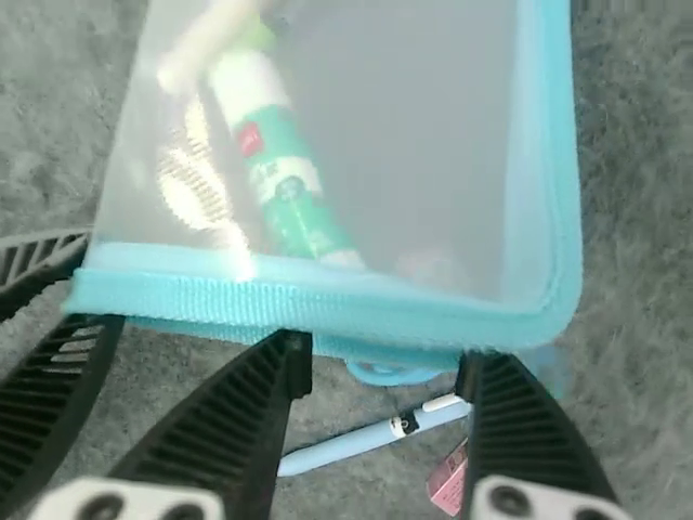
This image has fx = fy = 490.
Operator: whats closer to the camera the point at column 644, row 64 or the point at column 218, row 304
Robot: the point at column 218, row 304
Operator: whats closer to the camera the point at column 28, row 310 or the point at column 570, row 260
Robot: the point at column 570, row 260
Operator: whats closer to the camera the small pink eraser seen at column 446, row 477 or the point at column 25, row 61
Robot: the point at column 25, row 61
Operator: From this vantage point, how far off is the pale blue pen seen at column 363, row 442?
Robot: 0.247 m
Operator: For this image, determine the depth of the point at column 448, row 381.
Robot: 0.247 m
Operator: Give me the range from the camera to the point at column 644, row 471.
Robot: 0.261 m
